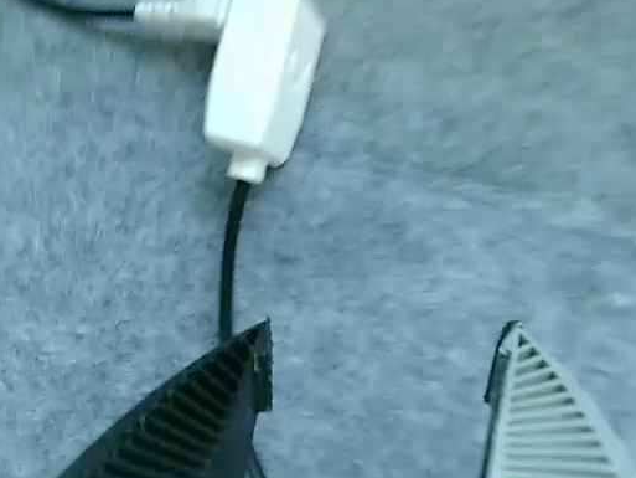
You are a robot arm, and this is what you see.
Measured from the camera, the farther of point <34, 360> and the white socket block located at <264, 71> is point <34, 360>.
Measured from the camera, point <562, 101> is 0.17m away.
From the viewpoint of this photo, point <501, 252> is 0.17m away.
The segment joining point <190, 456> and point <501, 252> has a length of 0.11m.
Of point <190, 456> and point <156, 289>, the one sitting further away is point <156, 289>.
